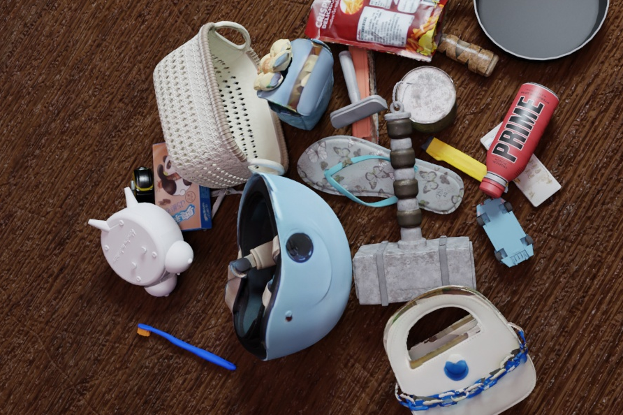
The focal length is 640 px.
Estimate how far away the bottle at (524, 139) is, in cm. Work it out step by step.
Edges: (543, 85), (487, 196)
Physical size parallel to the image plane ≈ 18.6 cm
Apparent size = √((543 - 487)² + (196 - 85)²) = 124 px
Distance from the camera = focal length · physical size / apparent size = 640 · 18.6 / 124 = 96.0 cm
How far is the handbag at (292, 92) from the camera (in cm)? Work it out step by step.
Edges: (327, 46), (279, 118)
Physical size parallel to the image plane ≈ 13.1 cm
Apparent size = √((327 - 279)² + (118 - 46)²) = 87 px
Distance from the camera = focal length · physical size / apparent size = 640 · 13.1 / 87 = 96.4 cm
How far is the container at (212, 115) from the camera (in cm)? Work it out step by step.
Edges: (201, 27), (237, 185)
Physical size parallel to the image plane ≈ 25.3 cm
Apparent size = √((237 - 201)² + (185 - 27)²) = 162 px
Distance from the camera = focal length · physical size / apparent size = 640 · 25.3 / 162 = 100.0 cm
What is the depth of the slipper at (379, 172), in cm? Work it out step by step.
Edges: (298, 159), (464, 188)
Physical size parallel to the image plane ≈ 26.1 cm
Apparent size = √((464 - 298)² + (188 - 159)²) = 169 px
Distance from the camera = focal length · physical size / apparent size = 640 · 26.1 / 169 = 98.8 cm
